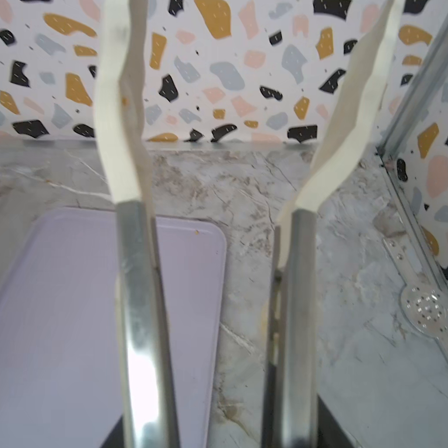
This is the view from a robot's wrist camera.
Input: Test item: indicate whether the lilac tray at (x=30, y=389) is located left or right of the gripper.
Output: Left.
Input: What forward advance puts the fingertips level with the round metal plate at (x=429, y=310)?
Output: About 8.5 inches.
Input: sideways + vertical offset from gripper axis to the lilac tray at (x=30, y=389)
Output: Left 7.9 inches and down 7.7 inches.
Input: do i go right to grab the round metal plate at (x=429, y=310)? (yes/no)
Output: Yes.
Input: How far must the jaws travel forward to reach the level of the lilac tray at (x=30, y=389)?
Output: About 5.5 inches.
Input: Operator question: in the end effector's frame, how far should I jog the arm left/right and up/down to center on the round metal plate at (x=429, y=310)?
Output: Right 10.1 inches and down 6.7 inches.
